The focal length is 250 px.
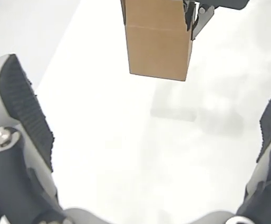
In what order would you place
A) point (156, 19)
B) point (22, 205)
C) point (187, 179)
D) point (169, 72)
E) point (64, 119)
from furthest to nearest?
point (64, 119)
point (187, 179)
point (169, 72)
point (156, 19)
point (22, 205)

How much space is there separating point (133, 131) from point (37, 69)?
48.70 inches

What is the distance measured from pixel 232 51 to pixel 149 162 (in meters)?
0.265

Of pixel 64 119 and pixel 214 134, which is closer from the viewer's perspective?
pixel 214 134

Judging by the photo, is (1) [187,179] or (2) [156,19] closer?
(2) [156,19]

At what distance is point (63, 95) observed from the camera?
1.799 feet

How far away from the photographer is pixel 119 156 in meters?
0.462

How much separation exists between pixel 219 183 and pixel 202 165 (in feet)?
0.119

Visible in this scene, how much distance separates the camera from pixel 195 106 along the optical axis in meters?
0.459

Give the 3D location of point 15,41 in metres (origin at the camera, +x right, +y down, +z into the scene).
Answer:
(-0.812, -0.472, 1.675)

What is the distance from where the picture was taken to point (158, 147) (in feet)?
1.473

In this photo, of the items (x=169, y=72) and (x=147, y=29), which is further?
(x=169, y=72)

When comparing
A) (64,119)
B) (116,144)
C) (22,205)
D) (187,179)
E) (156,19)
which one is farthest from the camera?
(64,119)

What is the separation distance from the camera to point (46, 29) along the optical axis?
165.5 cm

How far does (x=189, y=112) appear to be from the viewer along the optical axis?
457 millimetres

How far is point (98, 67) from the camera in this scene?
0.554 meters

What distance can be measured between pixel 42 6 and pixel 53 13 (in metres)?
0.149

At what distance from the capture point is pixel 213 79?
0.468 meters

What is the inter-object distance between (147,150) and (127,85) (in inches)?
5.54

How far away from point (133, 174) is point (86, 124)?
137 mm

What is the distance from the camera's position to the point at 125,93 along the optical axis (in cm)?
51.1

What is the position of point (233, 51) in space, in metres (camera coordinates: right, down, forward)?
(0.196, -0.118, 0.482)

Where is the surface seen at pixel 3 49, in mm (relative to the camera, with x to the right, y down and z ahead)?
(-892, -415, 1672)
